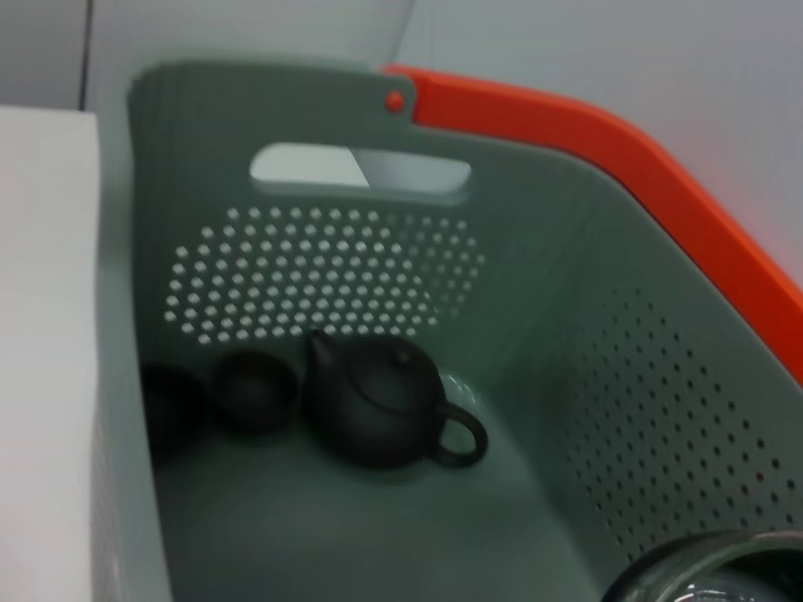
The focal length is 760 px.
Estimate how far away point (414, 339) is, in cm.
44.1
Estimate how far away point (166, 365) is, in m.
0.380
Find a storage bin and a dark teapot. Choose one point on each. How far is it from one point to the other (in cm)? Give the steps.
Storage bin: pixel (590, 304), depth ≈ 40.2 cm
Dark teapot: pixel (378, 406), depth ≈ 38.7 cm
Gap across the image ≈ 12.3 cm
Depth gap = 40.2 - 38.7 = 1.5 cm
Straight-line distance = sqrt(gap across the image^2 + depth gap^2) = sqrt(12.3^2 + 1.5^2) = 12.4 cm
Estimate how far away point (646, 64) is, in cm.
42.7
